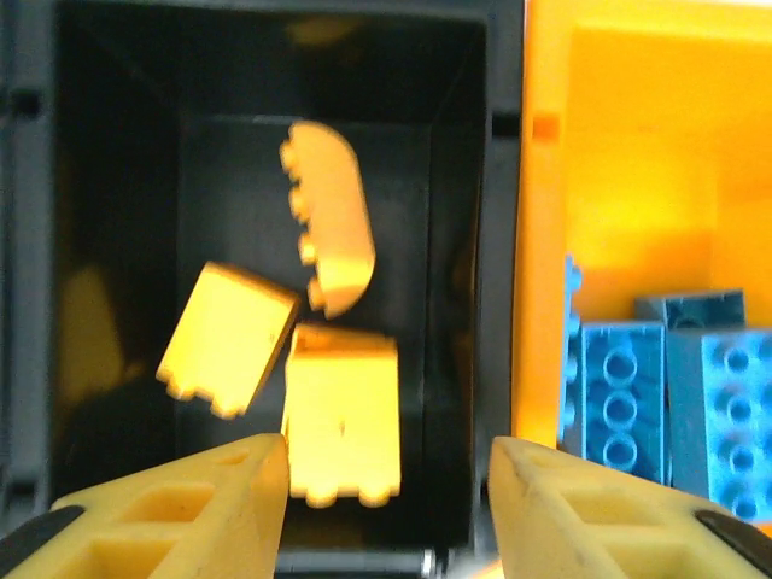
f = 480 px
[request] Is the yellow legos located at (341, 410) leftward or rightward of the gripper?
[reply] left
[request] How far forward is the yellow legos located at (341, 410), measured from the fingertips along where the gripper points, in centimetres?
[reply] 3.7 cm
